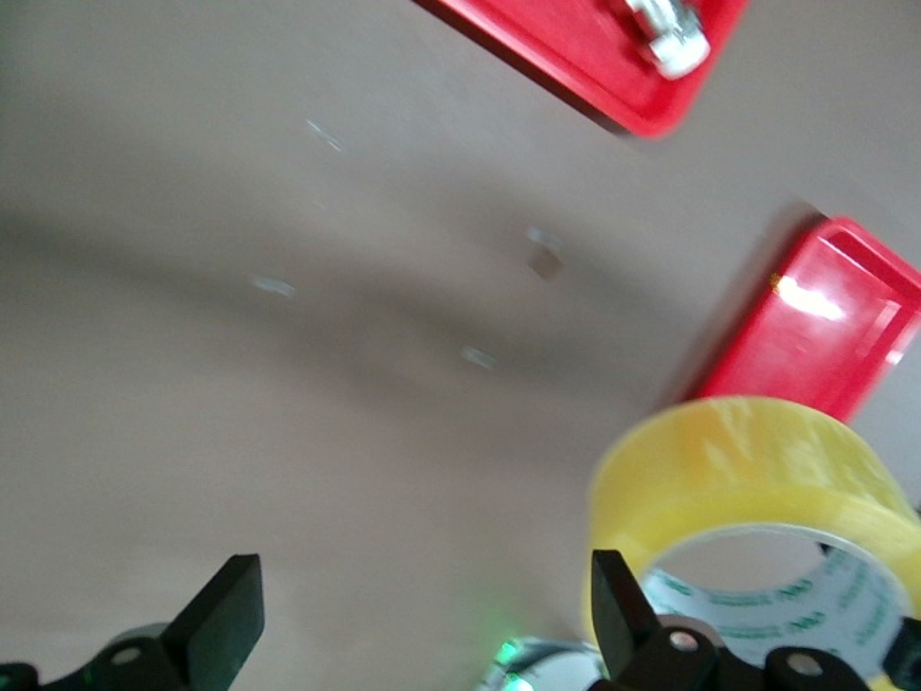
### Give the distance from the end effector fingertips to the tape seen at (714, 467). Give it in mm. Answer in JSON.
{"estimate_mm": 159}

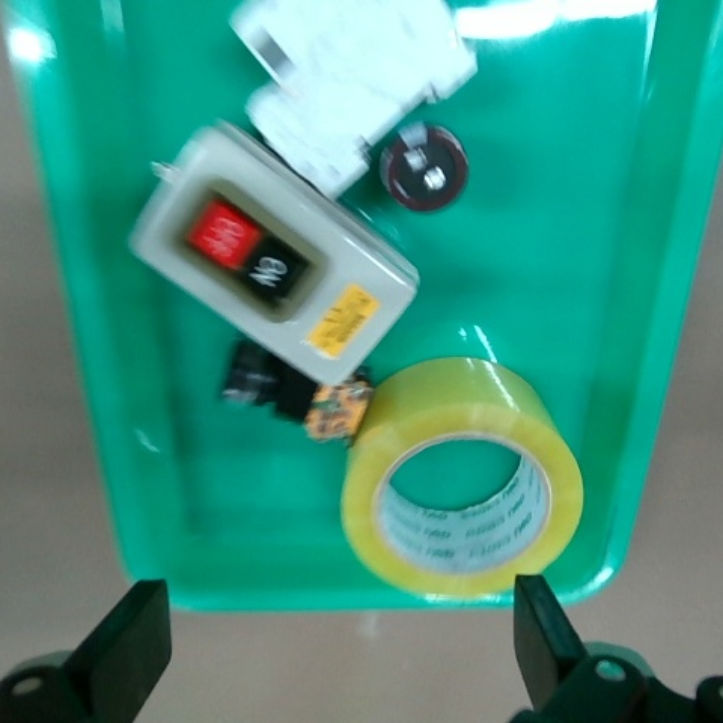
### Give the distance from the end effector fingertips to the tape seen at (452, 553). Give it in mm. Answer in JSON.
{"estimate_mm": 146}

